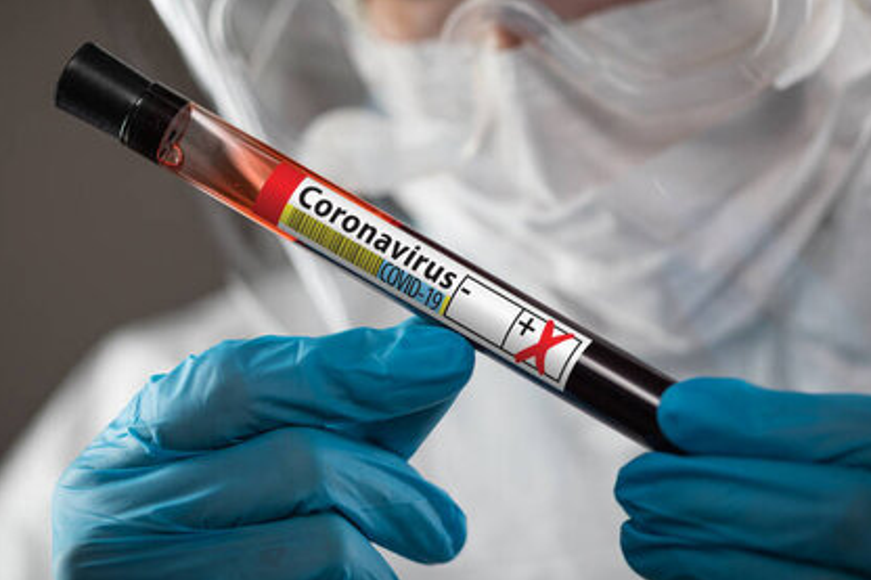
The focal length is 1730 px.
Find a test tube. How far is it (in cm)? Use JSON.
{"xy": [365, 241], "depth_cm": 31.2}
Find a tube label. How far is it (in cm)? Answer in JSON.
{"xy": [419, 273], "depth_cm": 31.0}
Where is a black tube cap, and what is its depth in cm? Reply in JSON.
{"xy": [118, 99], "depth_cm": 31.6}
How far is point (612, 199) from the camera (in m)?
0.407
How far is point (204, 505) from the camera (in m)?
0.332
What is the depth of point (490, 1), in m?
0.384
